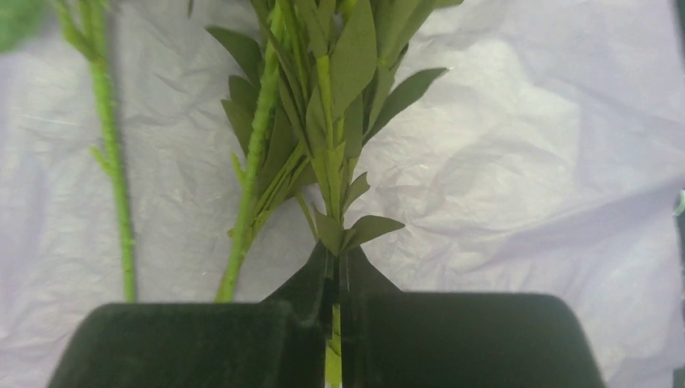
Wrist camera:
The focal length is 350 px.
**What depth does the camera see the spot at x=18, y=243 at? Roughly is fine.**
The depth is 17 centimeters.

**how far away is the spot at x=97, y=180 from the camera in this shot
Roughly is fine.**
Maybe 16 centimeters.

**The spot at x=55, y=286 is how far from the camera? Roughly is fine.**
Depth: 18 centimeters.

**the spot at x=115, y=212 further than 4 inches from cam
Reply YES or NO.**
YES

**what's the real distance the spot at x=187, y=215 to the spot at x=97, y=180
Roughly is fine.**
Looks like 4 centimeters.

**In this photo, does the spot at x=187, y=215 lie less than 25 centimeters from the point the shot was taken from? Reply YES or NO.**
YES

